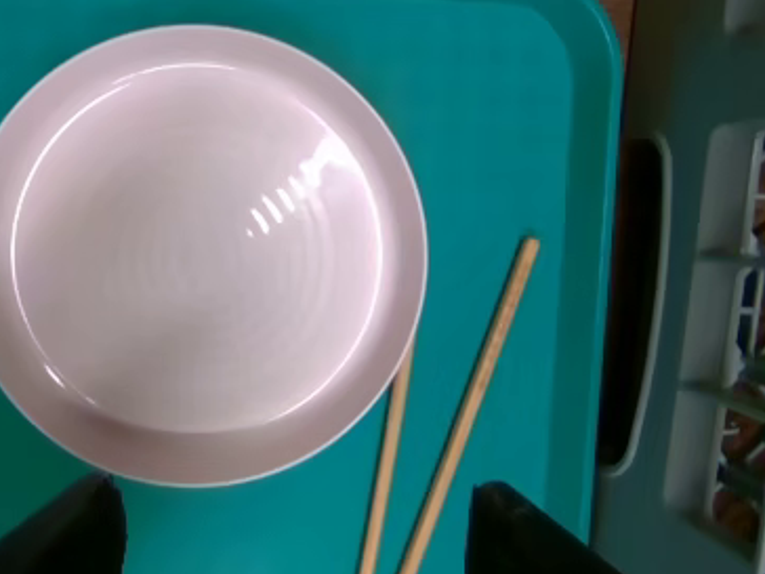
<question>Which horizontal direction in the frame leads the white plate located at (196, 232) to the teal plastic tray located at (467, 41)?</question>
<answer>Right.</answer>
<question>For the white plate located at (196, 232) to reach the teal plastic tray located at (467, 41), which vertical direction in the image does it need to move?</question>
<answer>Up.</answer>
